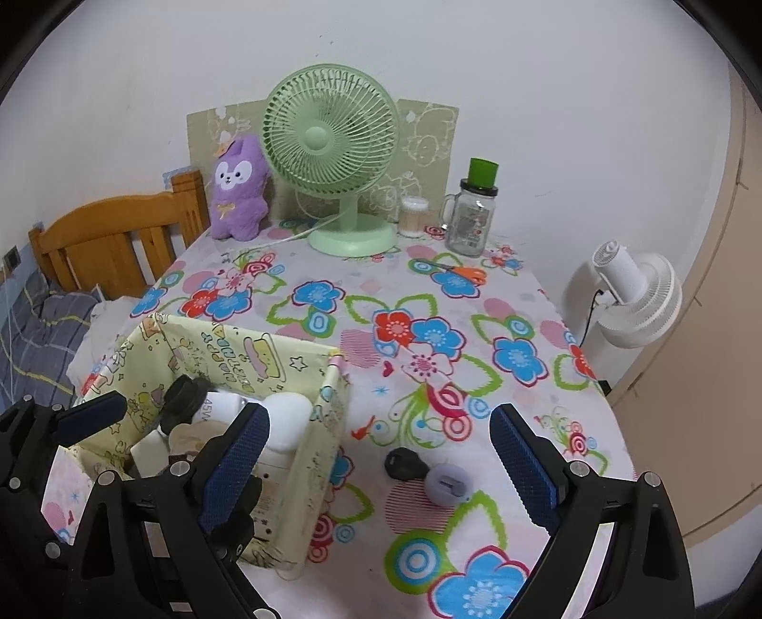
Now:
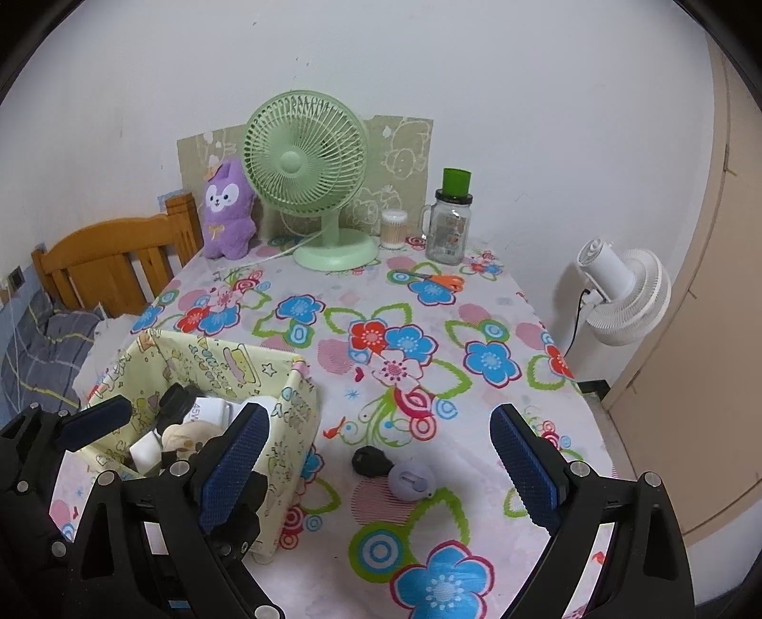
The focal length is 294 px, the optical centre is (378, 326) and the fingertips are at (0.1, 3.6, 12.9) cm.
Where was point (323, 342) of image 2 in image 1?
[346, 332]
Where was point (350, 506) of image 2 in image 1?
[385, 514]
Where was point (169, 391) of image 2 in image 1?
[176, 384]
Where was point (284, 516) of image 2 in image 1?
[313, 527]
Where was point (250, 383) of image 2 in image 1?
[273, 377]
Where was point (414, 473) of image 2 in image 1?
[451, 477]
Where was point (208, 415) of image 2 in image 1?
[221, 413]
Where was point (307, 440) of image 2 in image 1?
[337, 442]
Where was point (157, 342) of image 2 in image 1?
[163, 328]
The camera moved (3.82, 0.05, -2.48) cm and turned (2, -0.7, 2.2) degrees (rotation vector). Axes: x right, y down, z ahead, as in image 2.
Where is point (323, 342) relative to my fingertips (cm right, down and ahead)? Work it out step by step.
Match in image 1: (346, 332)
Lens distortion: small
Corrected for the turn = (346, 332) rotated by (-2, 0.7, -2.2) degrees = (350, 343)
Parallax in x = 350 - 323 = 27 px
Pixels from centre = 350 - 378 = -28 px
Depth = (focal length · move right - pixels from centre · move ahead) / parallax = (294 · 3.82 - (-28) · (-2.48)) / 27 = (1123.08 - 69.44) / 27 = 1053.64 / 27 = 39.0 cm
Right of the camera = (x - centre x) · depth / focal length = (323 - 378) · 39.0 / 294 = -7.3 cm
Down from the camera = (y - centre y) · depth / focal length = (342 - 326) · 39.0 / 294 = 2.1 cm
From the fingertips = (right, down, depth) - fingertips = (-7.3, 2.1, 39.0) - (0.1, 3.6, 12.9) = (-7.4, -1.5, 26.1) cm
Between the fingers? no
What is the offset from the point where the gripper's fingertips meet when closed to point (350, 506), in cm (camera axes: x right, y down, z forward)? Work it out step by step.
Match in image 1: (385, 514)
Lens distortion: too large to triangulate
Depth by eye ≈ 22.2 cm
Right of the camera ≈ -2.5 cm
Down from the camera ≈ 15.9 cm
From the fingertips = (right, down, depth) - fingertips = (-2.5, 15.9, 22.2) - (0.1, 3.6, 12.9) = (-2.6, 12.3, 9.3) cm
Between the fingers? no
